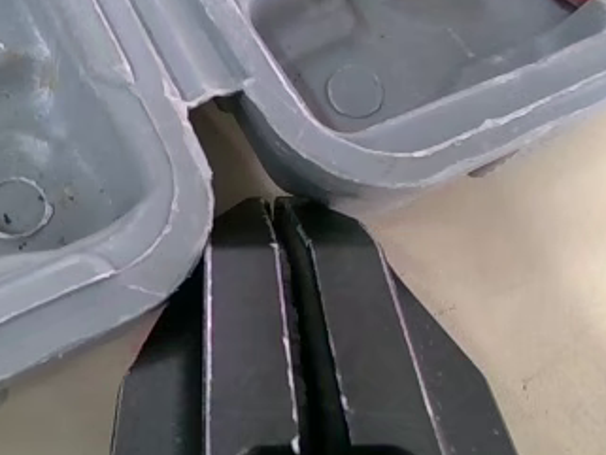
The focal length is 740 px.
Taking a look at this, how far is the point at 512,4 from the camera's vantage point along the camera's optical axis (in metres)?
0.106

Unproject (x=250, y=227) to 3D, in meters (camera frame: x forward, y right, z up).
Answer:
(0.086, -0.006, 0.000)

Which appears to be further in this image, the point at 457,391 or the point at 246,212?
the point at 246,212

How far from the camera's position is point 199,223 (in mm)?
72

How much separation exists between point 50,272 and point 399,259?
1.84 inches

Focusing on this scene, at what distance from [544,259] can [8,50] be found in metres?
0.073

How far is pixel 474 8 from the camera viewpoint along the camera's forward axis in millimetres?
103

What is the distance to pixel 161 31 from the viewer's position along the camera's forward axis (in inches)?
3.13

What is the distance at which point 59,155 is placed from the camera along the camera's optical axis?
84mm

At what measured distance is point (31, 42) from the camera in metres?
0.082

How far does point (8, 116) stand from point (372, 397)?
0.170 feet

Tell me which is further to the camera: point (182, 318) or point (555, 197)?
point (555, 197)

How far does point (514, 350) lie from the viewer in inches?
3.83

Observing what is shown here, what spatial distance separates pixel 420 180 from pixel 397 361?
2.3cm

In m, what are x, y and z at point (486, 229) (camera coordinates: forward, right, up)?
(0.101, 0.024, 0.000)

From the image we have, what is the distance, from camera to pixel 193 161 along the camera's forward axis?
0.075m

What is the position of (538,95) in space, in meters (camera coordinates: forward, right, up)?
(0.092, 0.028, 0.016)

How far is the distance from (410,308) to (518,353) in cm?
2.7

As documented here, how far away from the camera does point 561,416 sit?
96mm

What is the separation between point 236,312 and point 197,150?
17 millimetres
